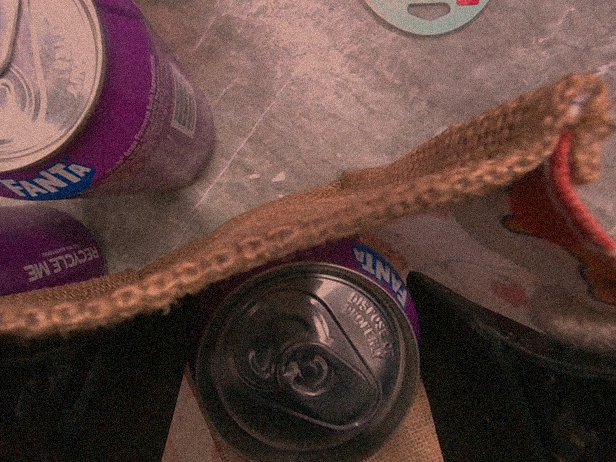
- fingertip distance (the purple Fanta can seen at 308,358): 6.3 centimetres
